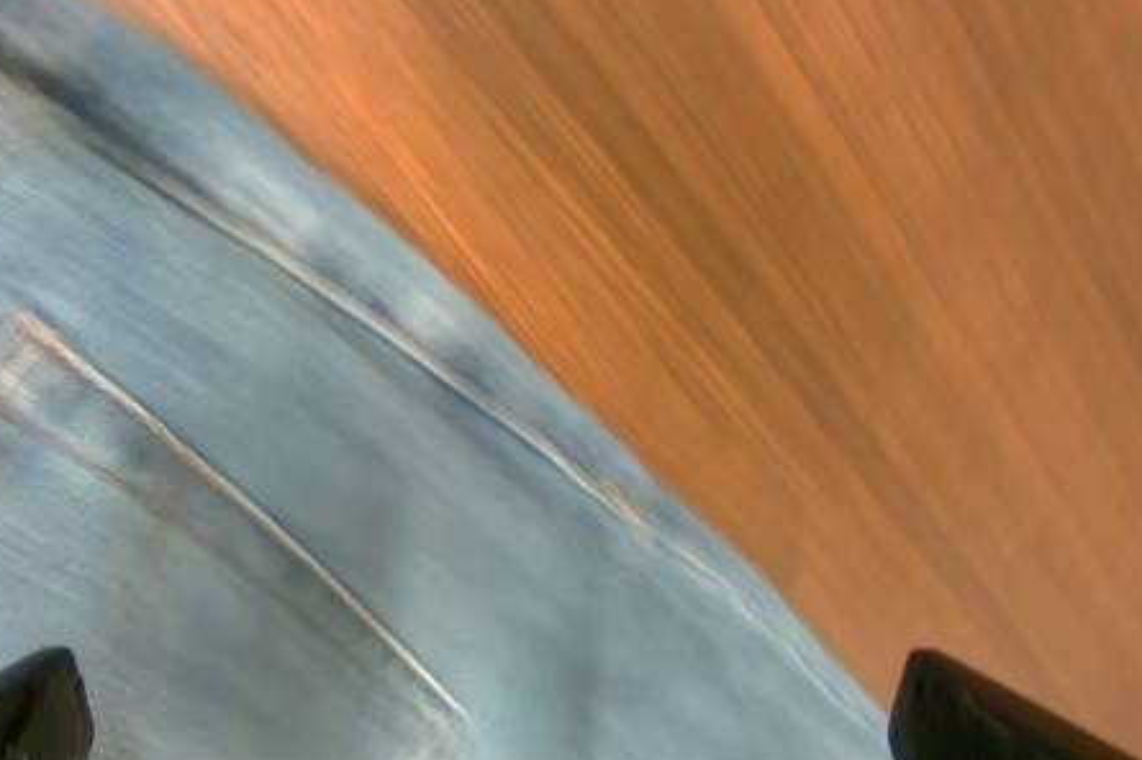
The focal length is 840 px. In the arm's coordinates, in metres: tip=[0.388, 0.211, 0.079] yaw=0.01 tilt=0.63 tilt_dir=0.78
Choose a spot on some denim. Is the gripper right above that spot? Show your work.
Denim: pixel (103, 409)
Where the gripper would land: (289, 538)
Error right in the image: about -0.037 m
Error up in the image: about 0.028 m
Image right, in the arm's axes = (cos(yaw), sin(yaw)) = (cos(0.01), sin(0.01)) = (1.000, 0.010)
Image up, in the arm's axes = (-sin(yaw), cos(yaw)) = (-0.010, 1.000)
Move = error right * image right + error up * image up = -0.037 * (1.000, 0.010) + 0.028 * (-0.010, 1.000) = (-0.037, 0.028) m
Goal = tip + move = (0.388, 0.211) + (-0.037, 0.028) = (0.351, 0.239) m
Distance to move = sqrt((-0.037)^2 + 0.028^2) = 0.046 m
Lined up (within 0.02 m)? 0.046 >= 0.02, so no
